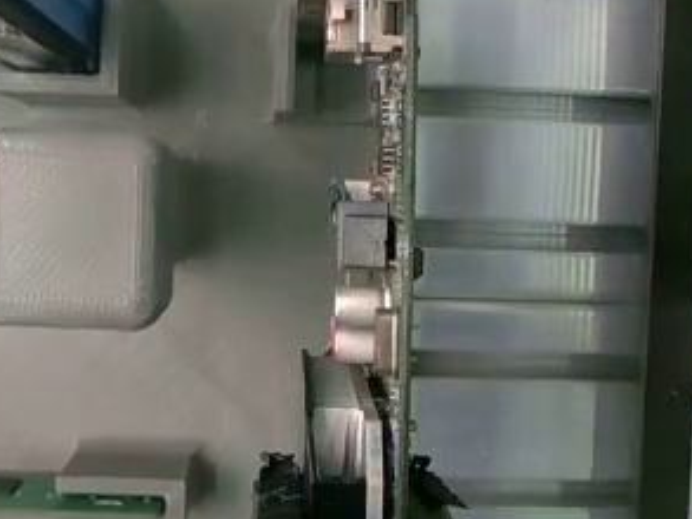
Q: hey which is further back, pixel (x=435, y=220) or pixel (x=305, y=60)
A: pixel (x=435, y=220)
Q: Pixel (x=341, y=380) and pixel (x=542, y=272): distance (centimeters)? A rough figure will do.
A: 15
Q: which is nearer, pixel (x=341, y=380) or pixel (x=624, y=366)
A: pixel (x=341, y=380)
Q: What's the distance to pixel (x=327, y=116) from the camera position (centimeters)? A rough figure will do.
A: 27
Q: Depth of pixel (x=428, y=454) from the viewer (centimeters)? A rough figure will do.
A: 29
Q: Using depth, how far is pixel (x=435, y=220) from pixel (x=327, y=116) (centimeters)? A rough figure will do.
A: 5
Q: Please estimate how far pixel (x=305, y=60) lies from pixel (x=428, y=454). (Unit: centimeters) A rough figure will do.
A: 13
